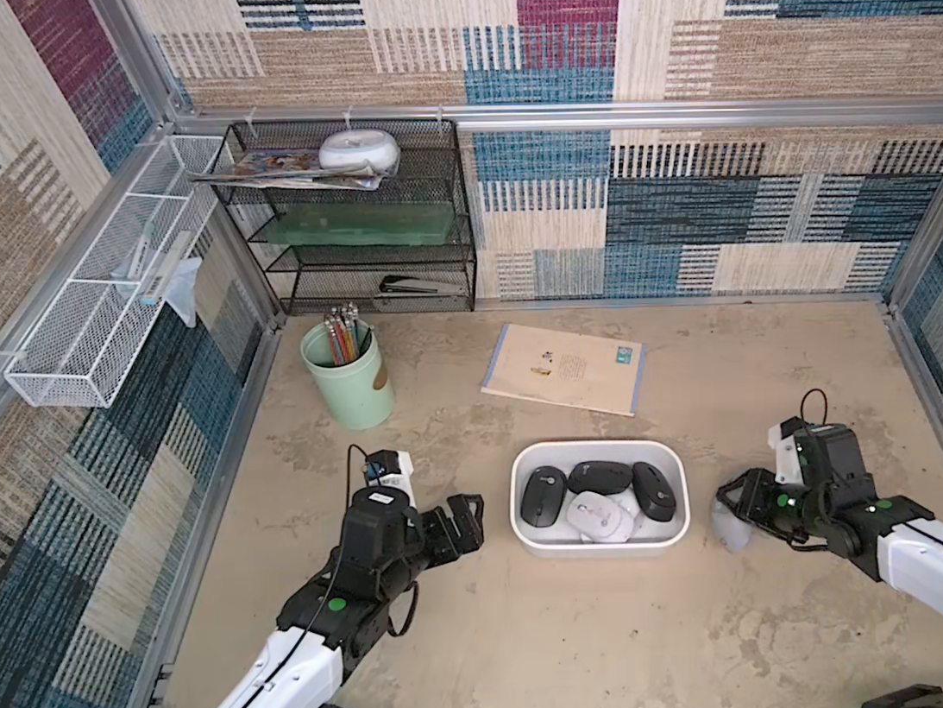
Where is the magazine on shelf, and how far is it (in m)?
(288, 168), 0.934 m
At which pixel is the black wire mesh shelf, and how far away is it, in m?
(404, 243), 0.949 m
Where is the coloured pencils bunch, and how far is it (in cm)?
(347, 337), 97.5 cm
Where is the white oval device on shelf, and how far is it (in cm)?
(378, 150), 89.6 cm
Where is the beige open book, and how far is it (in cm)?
(530, 363), 112.9 cm
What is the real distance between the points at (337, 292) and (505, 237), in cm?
34.3
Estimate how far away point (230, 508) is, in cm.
98.2
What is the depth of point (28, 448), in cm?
70.0
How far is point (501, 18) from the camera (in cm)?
85.9
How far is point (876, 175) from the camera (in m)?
1.073
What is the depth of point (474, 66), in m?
0.913
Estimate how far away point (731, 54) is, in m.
0.911
